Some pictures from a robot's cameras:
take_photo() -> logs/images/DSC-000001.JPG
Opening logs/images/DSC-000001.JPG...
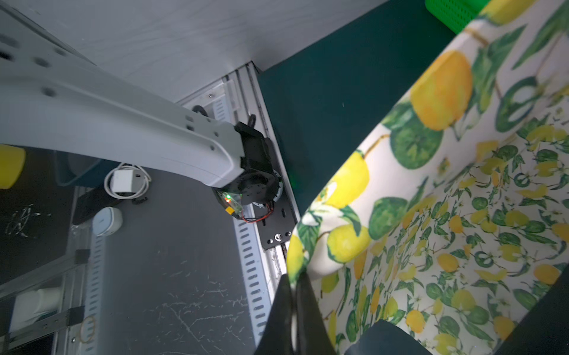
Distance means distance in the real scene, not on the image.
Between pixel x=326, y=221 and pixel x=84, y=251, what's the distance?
Estimated: 67.9 cm.
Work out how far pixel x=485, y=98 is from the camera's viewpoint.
Depth: 6.2 cm.
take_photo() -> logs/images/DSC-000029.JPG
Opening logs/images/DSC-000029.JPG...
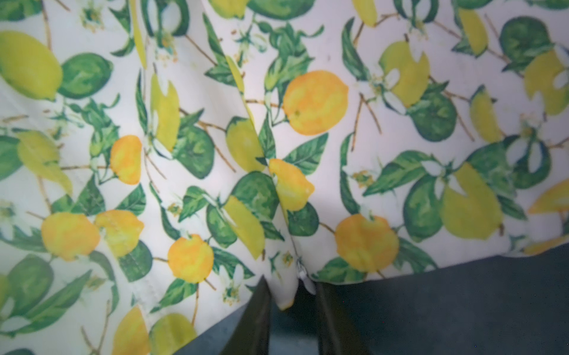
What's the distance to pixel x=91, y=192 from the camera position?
10.3 cm, roughly.
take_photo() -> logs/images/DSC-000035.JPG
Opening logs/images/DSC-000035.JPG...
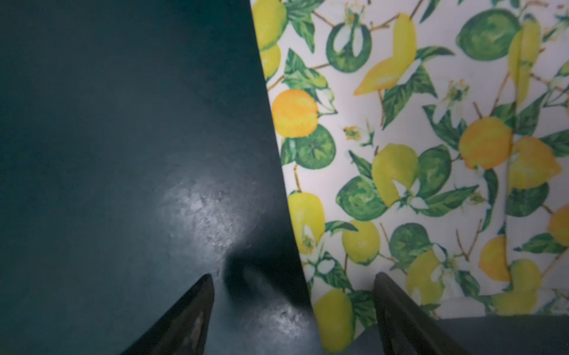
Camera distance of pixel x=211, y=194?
It's 10.7 cm away.
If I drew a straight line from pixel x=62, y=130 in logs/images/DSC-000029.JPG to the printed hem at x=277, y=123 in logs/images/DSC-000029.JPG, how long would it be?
That's roughly 11.0 cm.
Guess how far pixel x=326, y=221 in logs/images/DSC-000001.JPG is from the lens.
Somewhere near 7.9 cm.
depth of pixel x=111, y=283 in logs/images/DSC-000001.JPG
43.7 cm.
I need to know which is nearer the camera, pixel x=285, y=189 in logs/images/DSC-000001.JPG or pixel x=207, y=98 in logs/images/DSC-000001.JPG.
I'd say pixel x=285, y=189 in logs/images/DSC-000001.JPG.
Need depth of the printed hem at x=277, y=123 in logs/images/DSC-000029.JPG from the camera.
Around 9.3 cm.
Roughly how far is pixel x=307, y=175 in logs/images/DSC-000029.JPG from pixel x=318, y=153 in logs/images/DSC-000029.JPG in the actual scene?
Estimated: 1.1 cm.
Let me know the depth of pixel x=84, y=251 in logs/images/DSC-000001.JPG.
Maybe 48.5 cm.
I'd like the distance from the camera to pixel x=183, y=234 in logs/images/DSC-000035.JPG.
It's roughly 10.8 cm from the lens.
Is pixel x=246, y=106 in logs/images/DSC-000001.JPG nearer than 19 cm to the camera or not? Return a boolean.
false
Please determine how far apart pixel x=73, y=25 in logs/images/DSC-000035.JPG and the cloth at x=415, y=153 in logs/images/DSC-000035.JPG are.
19.1 cm or so.
